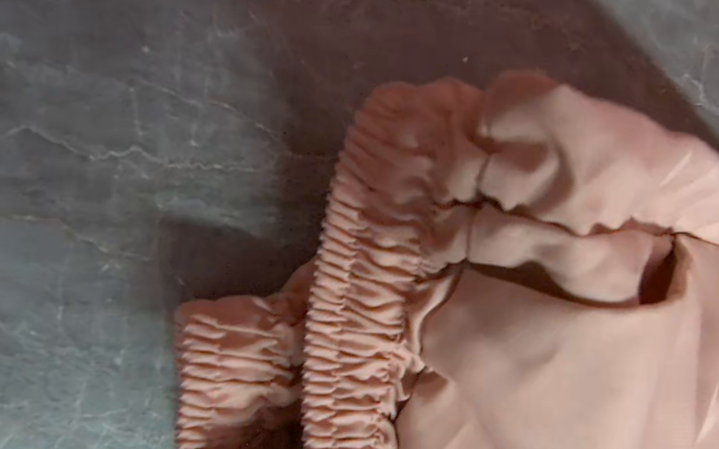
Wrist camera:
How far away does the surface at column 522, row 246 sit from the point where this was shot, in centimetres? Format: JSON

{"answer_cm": 13.9}

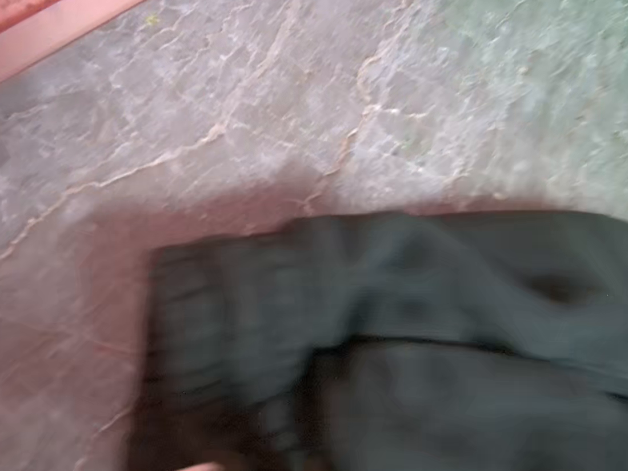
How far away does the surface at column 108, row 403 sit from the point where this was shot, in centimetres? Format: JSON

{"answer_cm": 12.0}

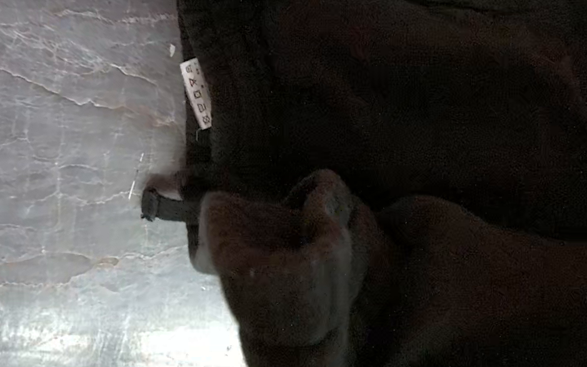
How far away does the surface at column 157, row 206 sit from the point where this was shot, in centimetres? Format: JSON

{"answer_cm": 24.6}

